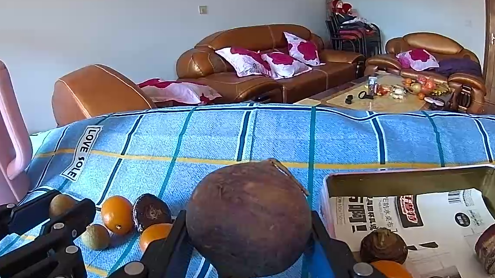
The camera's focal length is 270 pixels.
camera depth of the orange at pixel <116, 210> (inches)	9
